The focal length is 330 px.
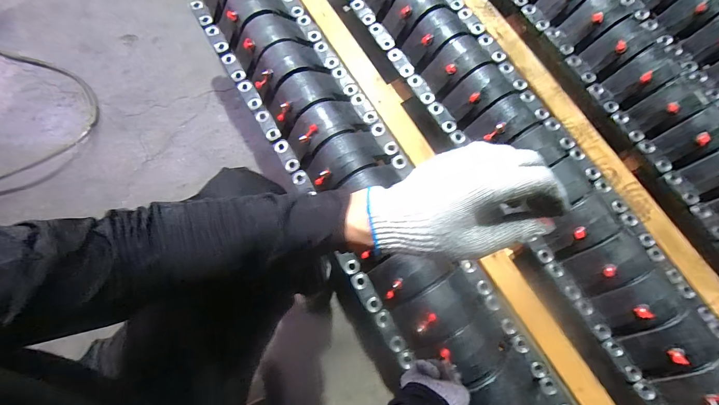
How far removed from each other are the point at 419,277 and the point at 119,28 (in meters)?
1.233

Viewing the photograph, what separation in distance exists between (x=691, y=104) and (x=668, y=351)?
1.602ft

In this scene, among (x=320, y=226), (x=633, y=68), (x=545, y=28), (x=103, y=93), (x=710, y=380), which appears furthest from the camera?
(x=103, y=93)

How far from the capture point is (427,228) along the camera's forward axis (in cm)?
24.6

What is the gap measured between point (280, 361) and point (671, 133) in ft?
3.266

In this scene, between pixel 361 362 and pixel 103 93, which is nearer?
pixel 361 362

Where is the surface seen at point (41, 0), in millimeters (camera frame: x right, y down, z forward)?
(-1071, -680, 1105)

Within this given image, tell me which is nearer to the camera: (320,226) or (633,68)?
(320,226)

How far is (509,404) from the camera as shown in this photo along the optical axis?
21.67 inches

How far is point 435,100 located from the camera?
0.750 meters

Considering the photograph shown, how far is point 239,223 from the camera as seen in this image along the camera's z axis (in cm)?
28.3

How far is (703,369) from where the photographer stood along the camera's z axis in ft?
1.836

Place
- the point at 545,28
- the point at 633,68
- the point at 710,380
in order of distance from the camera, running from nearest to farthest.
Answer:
the point at 710,380 < the point at 633,68 < the point at 545,28

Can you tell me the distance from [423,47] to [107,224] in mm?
699

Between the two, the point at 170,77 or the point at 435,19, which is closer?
the point at 435,19

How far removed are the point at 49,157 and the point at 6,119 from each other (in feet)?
0.592

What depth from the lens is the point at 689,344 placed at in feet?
1.863

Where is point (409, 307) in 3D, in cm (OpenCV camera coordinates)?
(9.3, 19.6, 61.2)

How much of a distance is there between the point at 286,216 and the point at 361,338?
1.950ft

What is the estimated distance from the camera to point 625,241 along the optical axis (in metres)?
0.611

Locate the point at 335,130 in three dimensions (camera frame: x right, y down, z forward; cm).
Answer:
(-4.9, -14.6, 66.8)

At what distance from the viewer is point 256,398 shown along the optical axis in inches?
28.36

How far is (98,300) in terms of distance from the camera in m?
0.258
